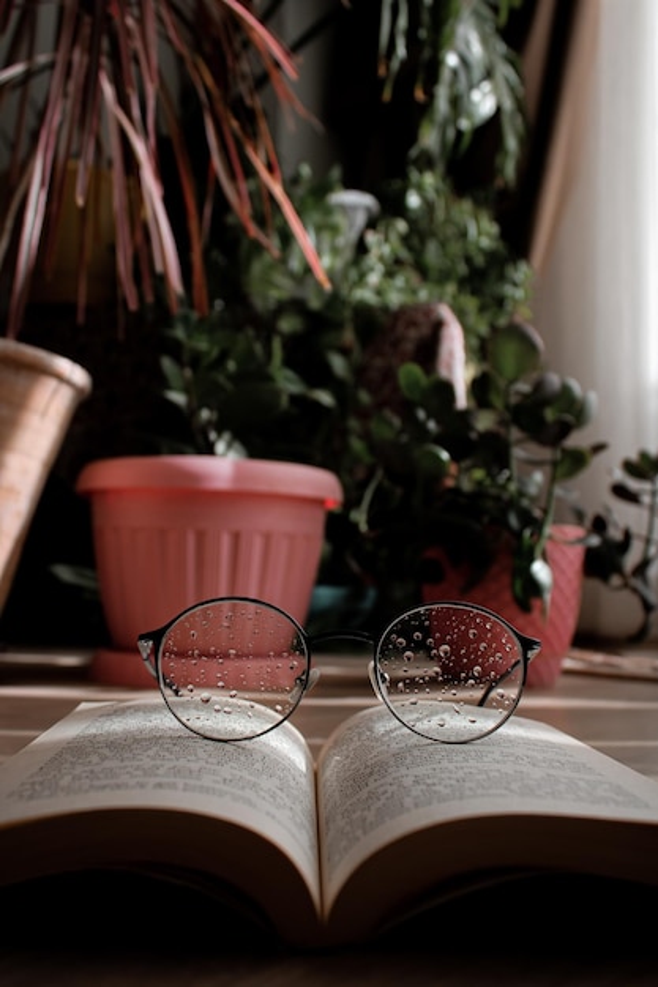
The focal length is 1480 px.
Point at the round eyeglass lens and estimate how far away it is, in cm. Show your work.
Pixel: (450, 670)
Edges: (376, 655), (521, 688)
Size in the image = √((521 - 376)² + (688 - 655)²) = 149 px
Actual size ≈ 5.3 cm
Distance from the camera = focal length × actual size / size in the image = 1480 × 5.3 / 149 = 52.6 cm
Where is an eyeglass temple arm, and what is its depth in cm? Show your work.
Pixel: (524, 659)
Edges: (478, 705), (537, 640)
Size in the image = √((537 - 478)² + (705 - 640)²) = 88 px
Actual size ≈ 3.1 cm
Distance from the camera = focal length × actual size / size in the image = 1480 × 3.1 / 88 = 52.1 cm
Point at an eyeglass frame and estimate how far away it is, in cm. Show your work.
Pixel: (343, 634)
Edges: (138, 647), (529, 662)
Size in the image = √((529 - 138)² + (662 - 647)²) = 391 px
Actual size ≈ 14.0 cm
Distance from the camera = focal length × actual size / size in the image = 1480 × 14.0 / 391 = 53.0 cm
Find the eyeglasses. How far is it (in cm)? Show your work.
Pixel: (273, 669)
Edges: (147, 666), (526, 669)
Size in the image = √((526 - 147)² + (669 - 666)²) = 379 px
Actual size ≈ 13.5 cm
Distance from the camera = focal length × actual size / size in the image = 1480 × 13.5 / 379 = 52.7 cm
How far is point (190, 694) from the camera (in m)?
0.510
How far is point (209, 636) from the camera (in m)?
0.533
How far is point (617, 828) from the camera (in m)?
0.396
